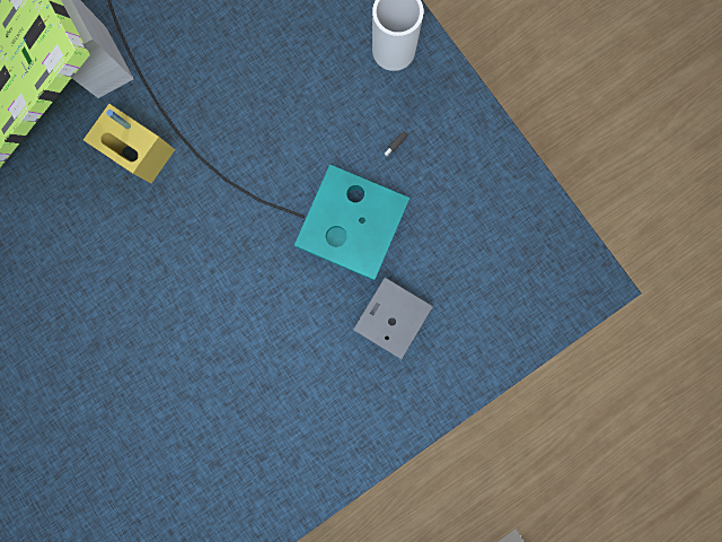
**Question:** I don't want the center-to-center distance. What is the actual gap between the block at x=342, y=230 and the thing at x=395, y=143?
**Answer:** Around 41 mm

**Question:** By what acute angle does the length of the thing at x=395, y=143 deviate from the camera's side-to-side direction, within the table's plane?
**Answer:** Around 47°

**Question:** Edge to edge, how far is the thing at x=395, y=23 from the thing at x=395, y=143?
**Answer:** Around 83 mm

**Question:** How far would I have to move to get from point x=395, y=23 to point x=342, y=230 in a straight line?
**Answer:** Around 270 mm

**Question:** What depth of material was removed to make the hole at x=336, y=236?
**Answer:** Around 12 mm

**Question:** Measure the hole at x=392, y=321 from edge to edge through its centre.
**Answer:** Around 10 mm

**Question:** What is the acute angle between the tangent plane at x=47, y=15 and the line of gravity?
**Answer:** Around 64°

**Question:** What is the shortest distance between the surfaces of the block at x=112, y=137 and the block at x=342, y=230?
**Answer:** Around 194 mm

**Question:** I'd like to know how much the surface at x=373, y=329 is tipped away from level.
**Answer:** Around 0°

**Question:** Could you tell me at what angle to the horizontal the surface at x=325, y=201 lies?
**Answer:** Around 0°

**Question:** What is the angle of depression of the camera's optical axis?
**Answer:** Around 86°

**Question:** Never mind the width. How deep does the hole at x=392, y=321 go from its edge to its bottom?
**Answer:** Around 16 mm

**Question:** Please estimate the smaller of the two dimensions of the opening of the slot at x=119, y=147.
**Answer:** Around 16 mm

